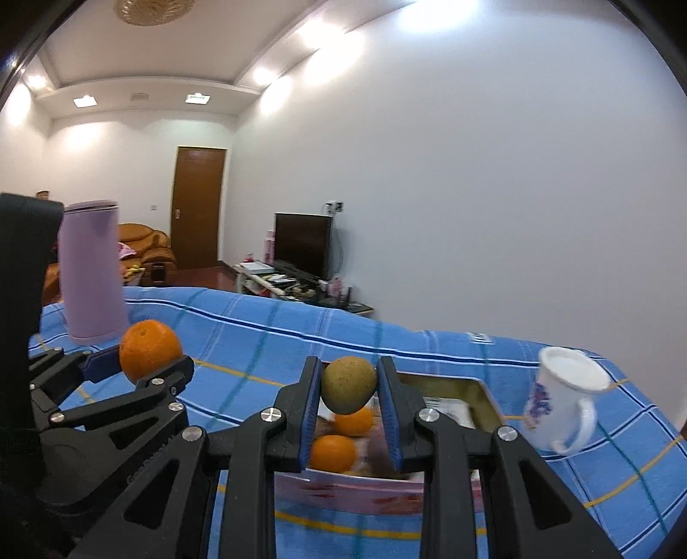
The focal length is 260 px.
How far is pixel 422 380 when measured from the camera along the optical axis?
285 mm

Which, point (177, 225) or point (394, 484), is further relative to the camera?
point (177, 225)

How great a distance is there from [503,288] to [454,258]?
30.0cm

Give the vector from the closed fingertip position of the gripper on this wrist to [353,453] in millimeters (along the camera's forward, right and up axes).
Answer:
(56, 5, -90)

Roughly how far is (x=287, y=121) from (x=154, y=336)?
298.4 cm

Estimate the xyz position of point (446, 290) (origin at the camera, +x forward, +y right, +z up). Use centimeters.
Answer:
(131.4, 52.5, 3.0)

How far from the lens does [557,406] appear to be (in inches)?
7.41

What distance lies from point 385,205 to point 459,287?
67.6 centimetres

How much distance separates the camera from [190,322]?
367mm

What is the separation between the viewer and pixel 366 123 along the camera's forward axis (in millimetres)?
1576

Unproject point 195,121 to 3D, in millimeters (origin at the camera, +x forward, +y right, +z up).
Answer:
(3203, -2570, 2971)

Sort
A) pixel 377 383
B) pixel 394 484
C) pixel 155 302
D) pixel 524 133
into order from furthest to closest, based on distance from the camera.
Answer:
pixel 524 133 > pixel 155 302 > pixel 394 484 > pixel 377 383

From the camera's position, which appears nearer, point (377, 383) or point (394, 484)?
point (377, 383)

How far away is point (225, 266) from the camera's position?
4.09 meters

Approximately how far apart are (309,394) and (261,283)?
6.734 ft

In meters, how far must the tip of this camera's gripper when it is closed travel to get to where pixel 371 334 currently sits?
0.23

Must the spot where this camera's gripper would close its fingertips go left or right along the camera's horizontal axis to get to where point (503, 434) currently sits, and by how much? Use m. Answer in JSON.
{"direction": "right", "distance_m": 0.047}

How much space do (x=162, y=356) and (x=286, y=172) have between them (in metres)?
2.67

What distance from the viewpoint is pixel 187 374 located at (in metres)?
0.14

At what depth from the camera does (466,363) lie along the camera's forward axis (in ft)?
1.05

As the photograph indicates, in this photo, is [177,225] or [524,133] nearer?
[524,133]

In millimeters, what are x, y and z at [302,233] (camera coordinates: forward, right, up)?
(1979, -333, 481)

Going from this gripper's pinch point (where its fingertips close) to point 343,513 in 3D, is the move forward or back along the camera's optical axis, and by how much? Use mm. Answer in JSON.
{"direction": "forward", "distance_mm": 22}

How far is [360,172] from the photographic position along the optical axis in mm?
1672

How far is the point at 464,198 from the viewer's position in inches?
45.90

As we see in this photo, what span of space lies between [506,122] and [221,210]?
435.8cm

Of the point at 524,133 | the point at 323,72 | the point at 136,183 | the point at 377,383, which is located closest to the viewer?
the point at 377,383
